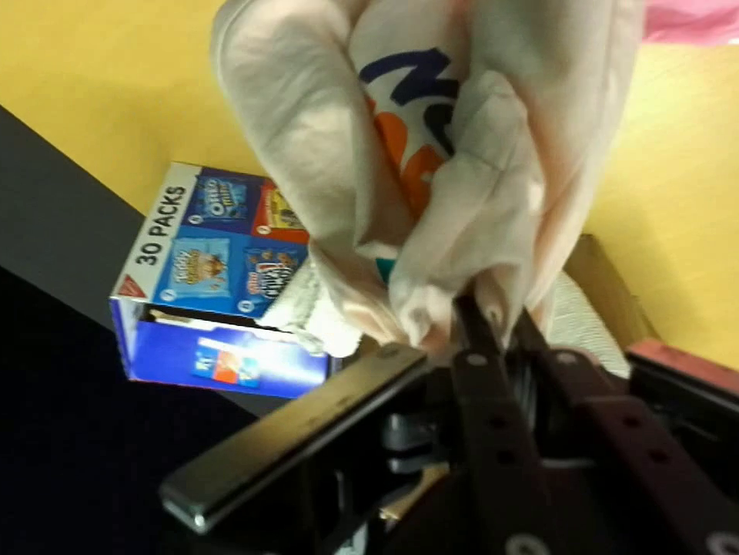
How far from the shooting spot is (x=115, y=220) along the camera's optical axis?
187.2 centimetres

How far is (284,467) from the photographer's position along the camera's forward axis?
93 millimetres

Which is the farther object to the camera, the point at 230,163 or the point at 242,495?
the point at 230,163

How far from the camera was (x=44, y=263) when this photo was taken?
2.049 metres

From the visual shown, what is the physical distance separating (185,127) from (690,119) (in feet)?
2.009

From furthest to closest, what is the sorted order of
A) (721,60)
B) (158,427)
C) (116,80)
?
1. (158,427)
2. (116,80)
3. (721,60)

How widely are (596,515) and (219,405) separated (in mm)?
2374

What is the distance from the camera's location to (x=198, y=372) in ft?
2.267

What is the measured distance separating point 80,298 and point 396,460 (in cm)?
235.6

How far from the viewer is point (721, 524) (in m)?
0.071

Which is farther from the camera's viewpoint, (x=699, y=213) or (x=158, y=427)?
(x=158, y=427)

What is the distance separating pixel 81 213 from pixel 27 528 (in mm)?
986

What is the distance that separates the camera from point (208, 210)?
70.0cm

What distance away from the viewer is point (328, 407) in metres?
0.109

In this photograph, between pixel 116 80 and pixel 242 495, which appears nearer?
pixel 242 495

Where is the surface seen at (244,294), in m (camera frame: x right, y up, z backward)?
(-0.138, -0.018, -0.632)

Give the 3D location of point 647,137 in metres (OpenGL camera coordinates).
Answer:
(0.340, 0.171, -0.676)

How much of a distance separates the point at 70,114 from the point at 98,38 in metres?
0.119

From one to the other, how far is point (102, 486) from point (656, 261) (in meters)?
1.888

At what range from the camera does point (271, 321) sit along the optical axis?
628 millimetres

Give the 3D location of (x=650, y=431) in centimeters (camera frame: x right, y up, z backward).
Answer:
(4.7, -2.6, -9.3)

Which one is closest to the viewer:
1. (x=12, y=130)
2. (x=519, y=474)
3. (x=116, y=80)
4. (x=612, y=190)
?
(x=519, y=474)

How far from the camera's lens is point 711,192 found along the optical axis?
2.396 feet
